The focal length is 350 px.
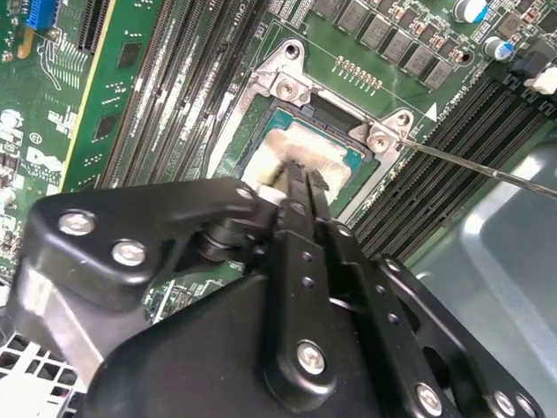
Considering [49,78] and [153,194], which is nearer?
[153,194]

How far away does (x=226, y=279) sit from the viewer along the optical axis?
20.5 cm

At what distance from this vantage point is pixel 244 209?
10.5 centimetres

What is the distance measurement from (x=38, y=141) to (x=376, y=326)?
16.2 cm

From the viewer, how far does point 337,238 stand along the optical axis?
0.118 metres

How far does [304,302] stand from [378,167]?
105mm

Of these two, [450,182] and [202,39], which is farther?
[450,182]

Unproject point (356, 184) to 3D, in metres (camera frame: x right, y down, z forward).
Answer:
(0.037, -0.012, 0.169)

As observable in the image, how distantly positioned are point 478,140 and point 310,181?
0.078m

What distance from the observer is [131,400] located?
4.8 centimetres

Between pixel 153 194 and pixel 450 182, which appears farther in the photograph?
pixel 450 182

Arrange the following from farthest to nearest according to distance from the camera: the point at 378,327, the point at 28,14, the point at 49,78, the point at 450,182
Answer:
the point at 450,182
the point at 49,78
the point at 28,14
the point at 378,327

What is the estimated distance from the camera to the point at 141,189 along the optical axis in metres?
0.088

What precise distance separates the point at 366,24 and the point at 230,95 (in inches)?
2.31

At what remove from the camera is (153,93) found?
142 mm

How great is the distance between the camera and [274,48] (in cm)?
13.5

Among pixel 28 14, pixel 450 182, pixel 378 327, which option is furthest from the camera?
pixel 450 182

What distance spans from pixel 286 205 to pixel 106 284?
6.7cm

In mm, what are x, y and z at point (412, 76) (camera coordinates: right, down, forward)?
(54, -54, 141)

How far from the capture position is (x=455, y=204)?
175mm

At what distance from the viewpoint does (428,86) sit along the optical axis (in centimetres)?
14.2

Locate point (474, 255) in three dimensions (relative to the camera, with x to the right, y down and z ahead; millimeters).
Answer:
(95, 23, 170)

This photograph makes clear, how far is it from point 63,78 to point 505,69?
17.5 cm
